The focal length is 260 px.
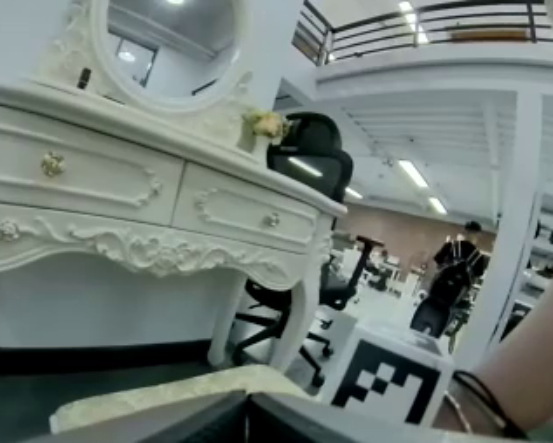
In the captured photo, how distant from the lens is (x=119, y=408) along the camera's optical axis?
0.212 meters

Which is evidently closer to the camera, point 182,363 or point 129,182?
point 129,182

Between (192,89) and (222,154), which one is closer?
(222,154)

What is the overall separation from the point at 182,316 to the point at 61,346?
0.451 m

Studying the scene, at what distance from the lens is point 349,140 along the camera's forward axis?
15.226ft

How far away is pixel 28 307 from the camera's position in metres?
0.553

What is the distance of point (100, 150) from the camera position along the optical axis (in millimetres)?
329

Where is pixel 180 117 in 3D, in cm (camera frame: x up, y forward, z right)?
(33.4, 78.0, -29.4)

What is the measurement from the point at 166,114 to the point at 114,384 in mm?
912

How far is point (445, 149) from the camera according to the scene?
12.568ft

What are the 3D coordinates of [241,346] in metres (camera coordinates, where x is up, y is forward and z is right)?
(-0.577, 1.114, -0.157)

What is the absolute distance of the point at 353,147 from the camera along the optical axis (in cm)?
485.5

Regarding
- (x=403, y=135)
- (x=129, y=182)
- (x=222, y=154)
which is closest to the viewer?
(x=129, y=182)

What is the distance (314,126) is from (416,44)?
287.3 centimetres

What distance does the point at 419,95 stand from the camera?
101.78 inches

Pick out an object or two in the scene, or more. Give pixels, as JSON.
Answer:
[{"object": "round mirror", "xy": [168, 9]}]

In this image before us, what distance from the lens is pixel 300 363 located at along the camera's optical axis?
4.020 feet

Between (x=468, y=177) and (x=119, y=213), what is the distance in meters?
5.441
